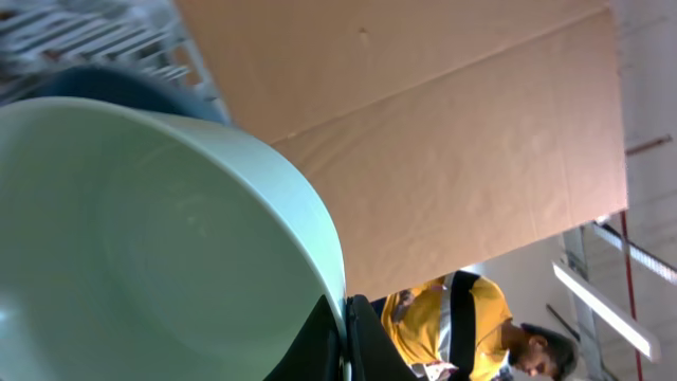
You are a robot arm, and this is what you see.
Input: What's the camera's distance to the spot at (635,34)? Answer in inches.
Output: 95.9 in
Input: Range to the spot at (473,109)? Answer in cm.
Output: 63.8 cm
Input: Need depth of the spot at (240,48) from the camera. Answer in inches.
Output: 22.5 in
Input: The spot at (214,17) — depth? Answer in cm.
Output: 55.1 cm
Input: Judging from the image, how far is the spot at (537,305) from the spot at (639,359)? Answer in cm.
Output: 105.4 cm
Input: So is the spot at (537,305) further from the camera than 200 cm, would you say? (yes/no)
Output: Yes
